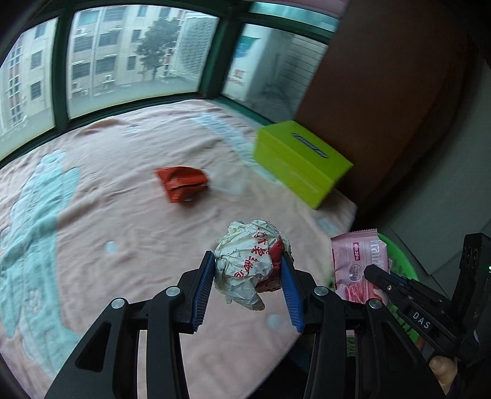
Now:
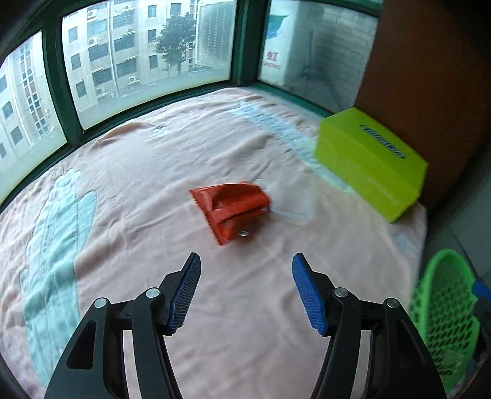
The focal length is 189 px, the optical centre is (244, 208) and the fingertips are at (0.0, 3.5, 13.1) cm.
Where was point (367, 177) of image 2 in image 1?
[291, 171]
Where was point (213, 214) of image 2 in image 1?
[168, 184]
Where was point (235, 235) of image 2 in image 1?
[181, 200]
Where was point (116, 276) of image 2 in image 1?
[91, 226]
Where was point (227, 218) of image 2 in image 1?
[177, 187]
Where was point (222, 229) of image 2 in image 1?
[172, 194]
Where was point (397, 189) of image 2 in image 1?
[316, 180]
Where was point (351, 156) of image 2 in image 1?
[280, 155]
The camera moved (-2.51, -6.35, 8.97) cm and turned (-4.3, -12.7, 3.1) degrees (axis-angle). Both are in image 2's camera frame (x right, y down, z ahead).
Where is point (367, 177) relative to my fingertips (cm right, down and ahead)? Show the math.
Same point in image 1: (291, 171)
Lens distortion: too large to triangulate
Estimated depth: about 26.7 cm
Right of the camera: about 20.6 cm
Down from the camera: about -5.3 cm
Offset = (right, down, depth) - fingertips = (20.6, -5.3, 26.7) - (0.0, 3.5, 13.1) = (20.6, -8.8, 13.6) cm
Would the fingertips close on that exact spot? no
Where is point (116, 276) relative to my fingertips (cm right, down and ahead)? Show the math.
Same point in image 1: (91, 226)
Lens distortion: too large to triangulate
Estimated depth: about 18.4 cm
Right of the camera: about -15.9 cm
Down from the camera: about 8.4 cm
Offset = (right, down, depth) - fingertips = (-15.9, 8.4, 18.4) - (0.0, 3.5, 13.1) = (-15.9, 4.9, 5.3) cm
Would the fingertips close on that exact spot? no
